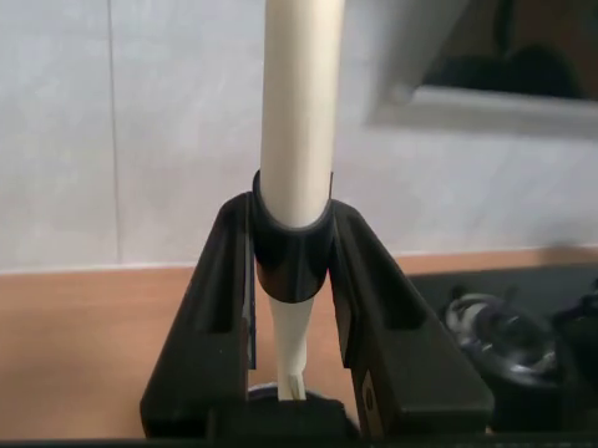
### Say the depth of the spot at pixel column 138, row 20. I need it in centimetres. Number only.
51.4

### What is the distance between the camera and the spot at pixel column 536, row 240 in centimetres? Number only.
110.7

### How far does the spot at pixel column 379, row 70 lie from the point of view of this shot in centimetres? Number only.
66.6

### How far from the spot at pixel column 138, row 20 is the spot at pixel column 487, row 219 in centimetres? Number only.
83.5

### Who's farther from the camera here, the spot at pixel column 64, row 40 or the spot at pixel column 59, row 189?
spot at pixel column 59, row 189

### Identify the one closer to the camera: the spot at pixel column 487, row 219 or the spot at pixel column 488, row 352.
spot at pixel column 488, row 352

